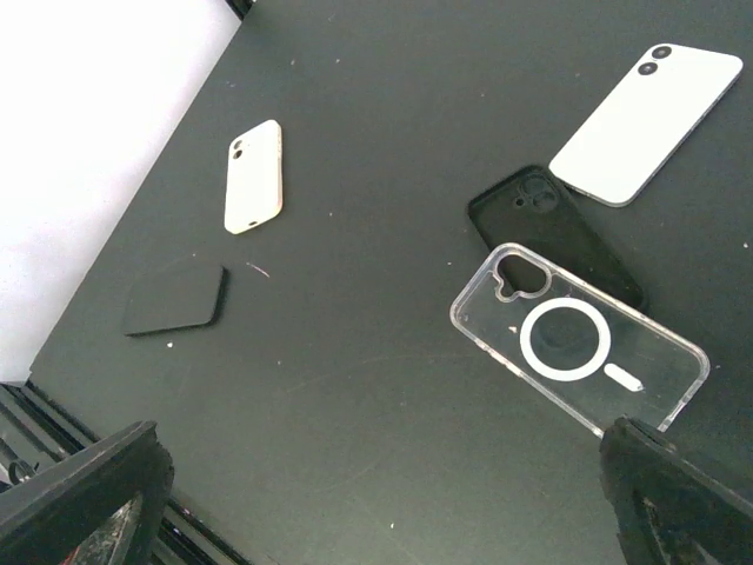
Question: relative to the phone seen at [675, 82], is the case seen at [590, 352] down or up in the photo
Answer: Down

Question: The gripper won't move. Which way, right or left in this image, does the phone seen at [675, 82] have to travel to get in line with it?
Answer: Left

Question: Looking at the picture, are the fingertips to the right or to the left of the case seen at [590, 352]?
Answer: Left

